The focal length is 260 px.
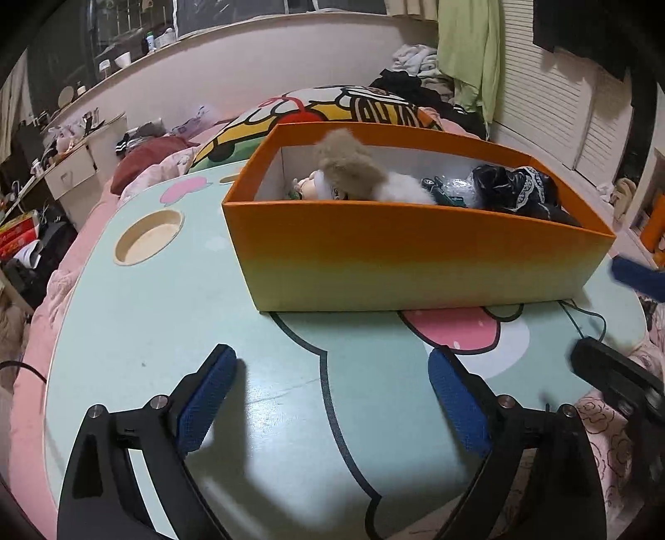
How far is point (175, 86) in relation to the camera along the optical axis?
881 millimetres

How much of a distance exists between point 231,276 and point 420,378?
0.126 metres

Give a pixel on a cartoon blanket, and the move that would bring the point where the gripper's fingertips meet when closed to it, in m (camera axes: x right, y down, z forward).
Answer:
[333, 100], offset (0.005, -0.288, 0.165)

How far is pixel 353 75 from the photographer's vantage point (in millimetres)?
1065

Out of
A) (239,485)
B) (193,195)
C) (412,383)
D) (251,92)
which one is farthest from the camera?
(251,92)

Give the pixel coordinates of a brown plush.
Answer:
(349, 162)

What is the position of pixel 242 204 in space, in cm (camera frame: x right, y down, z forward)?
(-3.2, -2.7, 8.7)

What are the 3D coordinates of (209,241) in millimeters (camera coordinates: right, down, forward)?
(-93, -29, 181)

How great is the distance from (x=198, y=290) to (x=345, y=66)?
147.5cm

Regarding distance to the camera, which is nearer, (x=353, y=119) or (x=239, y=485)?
(x=239, y=485)

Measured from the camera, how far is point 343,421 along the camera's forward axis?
0.326 ft

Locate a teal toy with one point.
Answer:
(445, 195)

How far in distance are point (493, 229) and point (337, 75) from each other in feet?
4.813

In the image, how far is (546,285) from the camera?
118 mm

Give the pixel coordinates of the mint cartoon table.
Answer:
(146, 312)

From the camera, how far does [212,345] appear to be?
0.123m

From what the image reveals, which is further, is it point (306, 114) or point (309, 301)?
point (306, 114)

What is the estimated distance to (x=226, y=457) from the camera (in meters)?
0.086

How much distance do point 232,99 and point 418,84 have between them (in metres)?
0.969

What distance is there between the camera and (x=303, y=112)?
28.6cm

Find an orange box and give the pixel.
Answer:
(416,266)

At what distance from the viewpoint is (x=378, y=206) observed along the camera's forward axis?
0.284 feet
